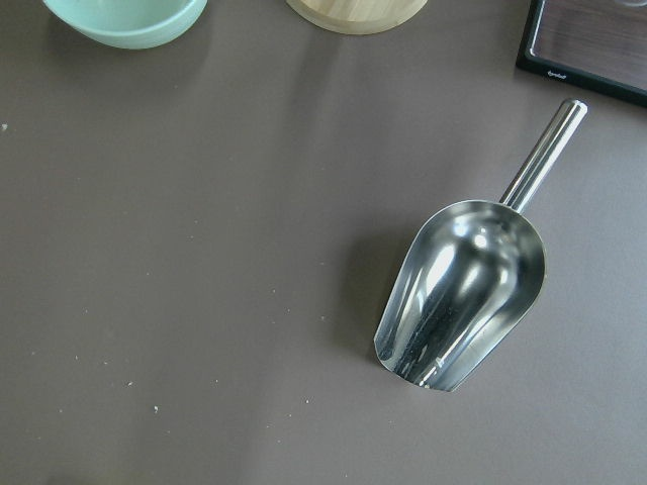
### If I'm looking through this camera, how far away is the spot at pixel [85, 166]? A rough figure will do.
Roughly 37 cm.

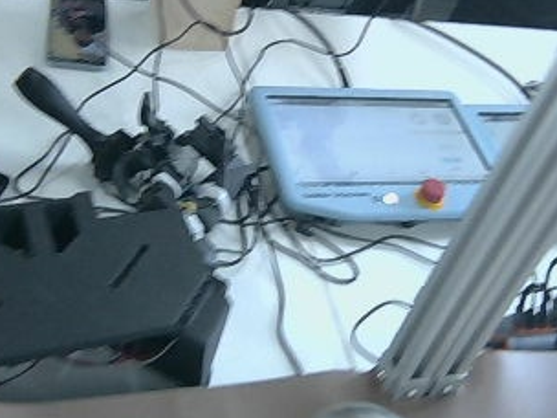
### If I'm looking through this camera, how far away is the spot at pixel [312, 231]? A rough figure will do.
Roughly 95 cm.

